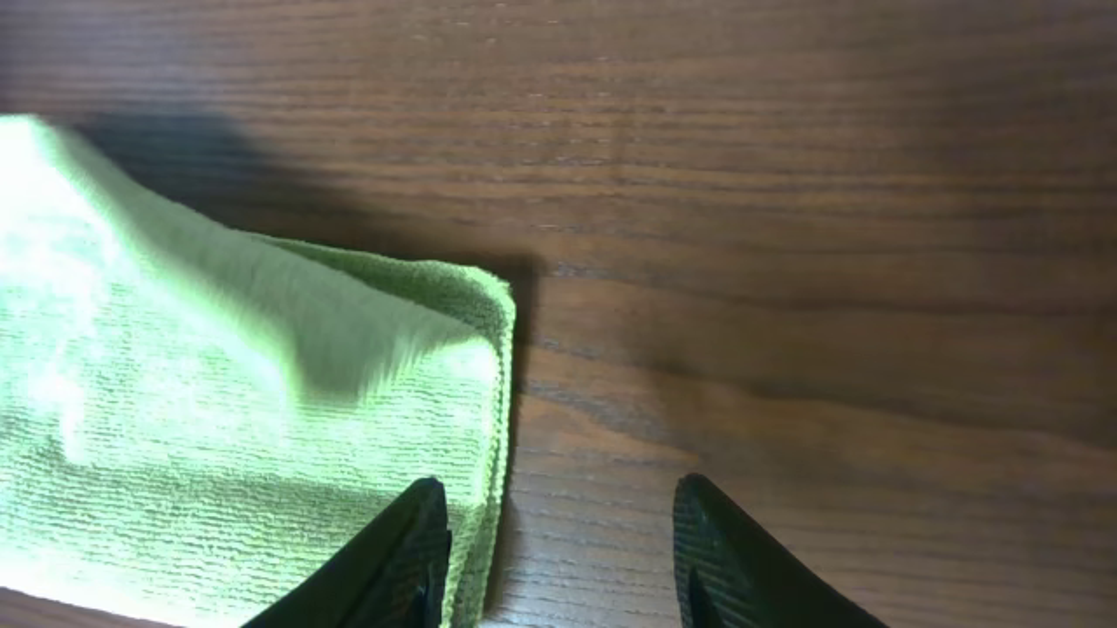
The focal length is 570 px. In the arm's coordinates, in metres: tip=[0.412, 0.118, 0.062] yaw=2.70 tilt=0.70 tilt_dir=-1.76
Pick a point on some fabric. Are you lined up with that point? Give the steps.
Fabric: pixel (253, 375)
Going straight down, the gripper lands at: (604, 491)
Error right in the picture ~ -0.110 m
Error up in the picture ~ 0.034 m
Picture right, in the arm's axes = (cos(yaw), sin(yaw)) = (cos(2.70), sin(2.70)) = (-0.904, 0.427)
Picture up, in the arm's axes = (-sin(yaw), cos(yaw)) = (-0.427, -0.904)
Move = error right * picture right + error up * picture up = -0.110 * (-0.904, 0.427) + 0.034 * (-0.427, -0.904) = (0.085, -0.078) m
Target = tip + move = (0.412, 0.118) + (0.085, -0.078) = (0.497, 0.040) m
Length of the move = sqrt(0.085**2 + (-0.078)**2) = 0.115 m
Lined up (within 0.02 m)? 0.115 >= 0.02, so no
